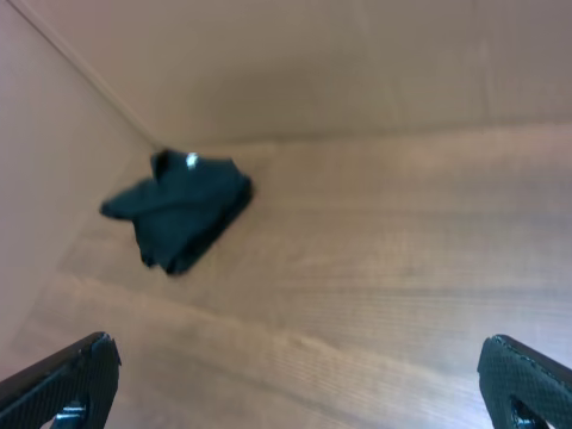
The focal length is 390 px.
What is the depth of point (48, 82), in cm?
88.3
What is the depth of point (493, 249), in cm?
48.7
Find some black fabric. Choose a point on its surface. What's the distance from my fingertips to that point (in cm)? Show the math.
Where the fingertips would meet: at (297, 354), depth ≈ 9.5 cm
Black fabric: at (184, 204), depth ≈ 68.8 cm
Ahead = object depth - fingertip depth = 68.8 - 9.5 = 59.3 cm
Right of the fingertips ≈ -20.2 cm
Down from the fingertips ≈ -5.0 cm
Straight-line distance = √(ahead² + right² + down²) = √(59.3² + (-20.2)² + (-5.0)²) = 62.8 cm
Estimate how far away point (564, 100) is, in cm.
52.0
